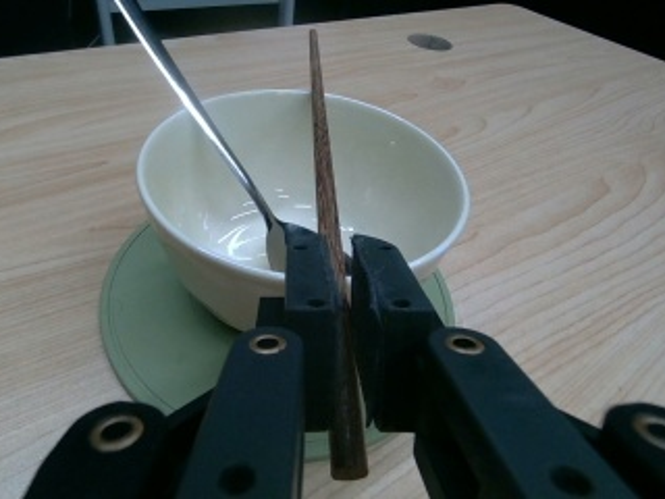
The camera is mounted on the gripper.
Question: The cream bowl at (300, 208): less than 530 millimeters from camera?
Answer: yes

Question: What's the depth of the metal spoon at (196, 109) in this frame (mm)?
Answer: 182 millimeters

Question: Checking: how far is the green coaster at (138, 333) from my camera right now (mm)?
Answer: 179 millimeters

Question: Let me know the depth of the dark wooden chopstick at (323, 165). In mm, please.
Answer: 161 millimeters

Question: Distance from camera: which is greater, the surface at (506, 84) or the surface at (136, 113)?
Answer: the surface at (506, 84)

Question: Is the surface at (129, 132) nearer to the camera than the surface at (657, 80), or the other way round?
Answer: the surface at (129, 132)

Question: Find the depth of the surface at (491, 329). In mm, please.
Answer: 217 millimeters

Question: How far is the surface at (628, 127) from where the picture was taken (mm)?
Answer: 410 millimeters

